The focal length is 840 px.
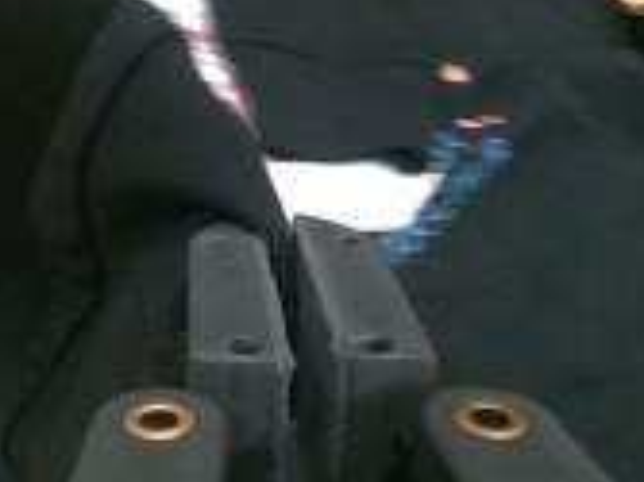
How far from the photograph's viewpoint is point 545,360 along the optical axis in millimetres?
292

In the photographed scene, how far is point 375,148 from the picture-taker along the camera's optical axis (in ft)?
1.013

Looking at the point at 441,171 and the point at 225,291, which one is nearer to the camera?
the point at 225,291

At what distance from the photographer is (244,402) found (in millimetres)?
80

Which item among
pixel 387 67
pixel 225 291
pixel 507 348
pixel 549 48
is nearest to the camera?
pixel 225 291

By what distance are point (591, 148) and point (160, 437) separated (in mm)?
313

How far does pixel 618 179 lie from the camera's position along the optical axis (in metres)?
0.349

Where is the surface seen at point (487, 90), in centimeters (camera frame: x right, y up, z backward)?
(6.3, 5.9, -34.4)

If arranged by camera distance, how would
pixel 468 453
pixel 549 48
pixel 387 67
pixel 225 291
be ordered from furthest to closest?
1. pixel 549 48
2. pixel 387 67
3. pixel 225 291
4. pixel 468 453

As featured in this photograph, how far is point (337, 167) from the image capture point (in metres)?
0.298

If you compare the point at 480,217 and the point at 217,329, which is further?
the point at 480,217

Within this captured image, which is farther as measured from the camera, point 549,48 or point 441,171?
point 549,48

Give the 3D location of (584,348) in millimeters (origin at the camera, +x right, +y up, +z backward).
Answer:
(87, -37, -300)

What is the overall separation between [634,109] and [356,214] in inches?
5.74

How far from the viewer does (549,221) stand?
32.4 cm

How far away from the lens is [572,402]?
0.944ft

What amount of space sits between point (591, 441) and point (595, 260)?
2.76 inches

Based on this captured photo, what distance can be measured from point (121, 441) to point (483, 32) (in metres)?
0.324

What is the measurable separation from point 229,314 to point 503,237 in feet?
0.773

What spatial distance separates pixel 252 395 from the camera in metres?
0.080

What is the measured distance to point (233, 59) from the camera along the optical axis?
1.015 feet

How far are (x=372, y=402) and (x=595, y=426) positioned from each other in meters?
0.226

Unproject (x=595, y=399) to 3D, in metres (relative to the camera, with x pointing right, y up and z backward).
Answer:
(0.088, -0.052, -0.292)
